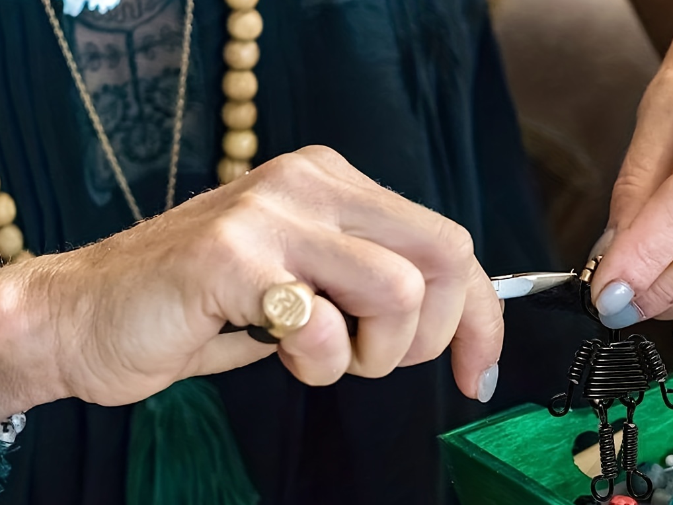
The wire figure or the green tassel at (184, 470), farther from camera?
green tassel

